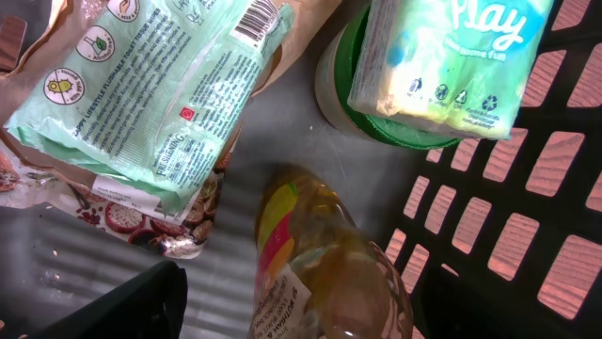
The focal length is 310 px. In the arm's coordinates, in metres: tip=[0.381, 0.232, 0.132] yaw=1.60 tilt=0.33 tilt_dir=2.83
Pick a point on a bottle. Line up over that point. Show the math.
Bottle: at (331, 295)
Where the gripper would land: (298, 278)
Offset right in the picture: about 0.006 m
Offset up in the picture: about 0.006 m (measured parallel to the ground, though from here the point appears below the landing spot)
Picture right, in the arm's axes = (cos(yaw), sin(yaw)) = (cos(1.60), sin(1.60)) = (-0.029, 1.000)
Picture up, in the arm's axes = (-sin(yaw), cos(yaw)) = (-1.000, -0.029)
Move = offset right * picture right + offset up * picture up = 0.006 * (-0.029, 1.000) + 0.006 * (-1.000, -0.029) = (-0.006, 0.006) m
Goal = tip + move = (0.381, 0.232) + (-0.006, 0.006) = (0.375, 0.238) m
Length of the move = sqrt((-0.006)^2 + 0.006^2) = 0.008 m
Already lined up (within 0.02 m)? 0.008 < 0.02, so yes
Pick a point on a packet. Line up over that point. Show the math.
Packet: at (450, 50)
Where the gripper would land: (298, 278)
Offset right in the picture: about 0.043 m
Offset up in the picture: about 0.069 m
Picture right, in the arm's axes = (cos(yaw), sin(yaw)) = (cos(1.60), sin(1.60)) = (-0.029, 1.000)
Picture up, in the arm's axes = (-sin(yaw), cos(yaw)) = (-1.000, -0.029)
Move = offset right * picture right + offset up * picture up = 0.043 * (-0.029, 1.000) + 0.069 * (-1.000, -0.029) = (-0.070, 0.041) m
Goal = tip + move = (0.381, 0.232) + (-0.070, 0.041) = (0.311, 0.273) m
Length of the move = sqrt((-0.070)^2 + 0.041^2) = 0.081 m
Already lined up (within 0.02 m)? 0.081 >= 0.02, so no
